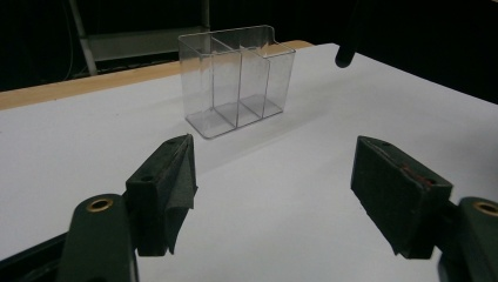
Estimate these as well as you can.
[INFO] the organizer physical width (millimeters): 131
